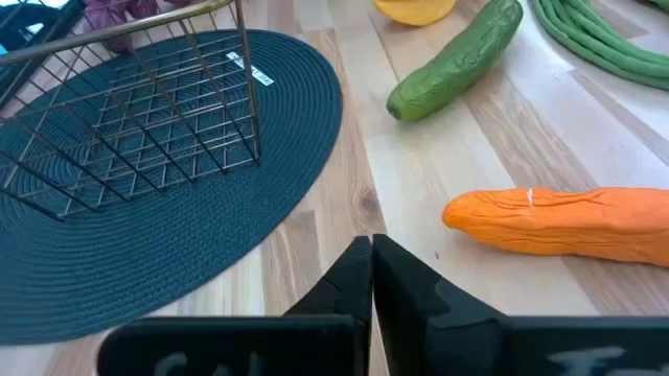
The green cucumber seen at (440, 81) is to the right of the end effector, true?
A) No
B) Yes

B

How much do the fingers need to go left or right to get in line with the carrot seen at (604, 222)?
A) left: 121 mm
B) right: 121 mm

B

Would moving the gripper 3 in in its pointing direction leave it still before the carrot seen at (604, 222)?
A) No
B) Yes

A

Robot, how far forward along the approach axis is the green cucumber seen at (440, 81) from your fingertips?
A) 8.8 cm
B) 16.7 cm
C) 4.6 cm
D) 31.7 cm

B

